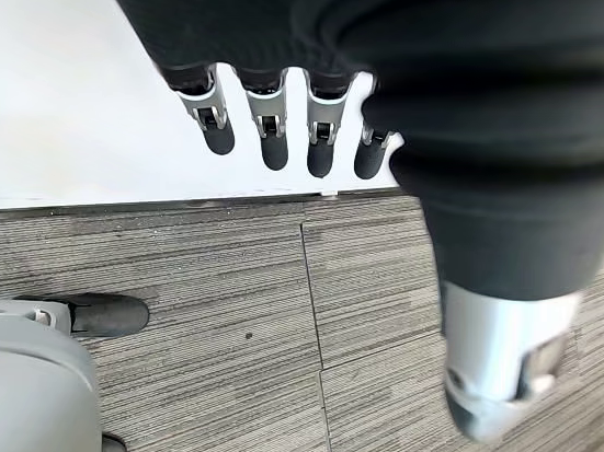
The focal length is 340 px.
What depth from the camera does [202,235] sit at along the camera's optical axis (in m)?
0.591

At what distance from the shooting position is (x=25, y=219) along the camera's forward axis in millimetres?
486

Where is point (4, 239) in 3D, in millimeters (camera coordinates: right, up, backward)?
(-411, -19, -473)

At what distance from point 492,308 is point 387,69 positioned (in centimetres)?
4.1

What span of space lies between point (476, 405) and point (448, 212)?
0.122 feet

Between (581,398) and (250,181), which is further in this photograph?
(581,398)

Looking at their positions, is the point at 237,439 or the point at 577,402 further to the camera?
the point at 577,402

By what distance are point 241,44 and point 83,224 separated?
0.546m

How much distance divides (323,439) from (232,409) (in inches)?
7.88

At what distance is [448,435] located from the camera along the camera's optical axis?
2.552 feet

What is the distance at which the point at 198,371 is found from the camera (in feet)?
1.836

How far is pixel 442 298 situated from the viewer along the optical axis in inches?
2.45

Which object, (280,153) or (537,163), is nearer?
(537,163)

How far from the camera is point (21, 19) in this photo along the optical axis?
0.718 ft

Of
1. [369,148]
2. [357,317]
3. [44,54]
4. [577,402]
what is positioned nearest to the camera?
[369,148]

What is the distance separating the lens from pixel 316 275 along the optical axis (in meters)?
0.680

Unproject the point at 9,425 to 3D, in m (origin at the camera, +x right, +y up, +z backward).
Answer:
(-0.120, -0.082, -0.133)

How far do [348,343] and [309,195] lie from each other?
0.312 meters

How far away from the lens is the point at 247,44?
70 mm

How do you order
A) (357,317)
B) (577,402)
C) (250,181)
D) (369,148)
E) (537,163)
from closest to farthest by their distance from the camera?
(537,163) < (369,148) < (250,181) < (357,317) < (577,402)

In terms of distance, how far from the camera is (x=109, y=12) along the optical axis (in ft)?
0.760

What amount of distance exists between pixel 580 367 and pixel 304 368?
3.121 feet

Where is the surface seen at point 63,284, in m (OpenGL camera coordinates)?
(-0.348, -0.085, -0.494)
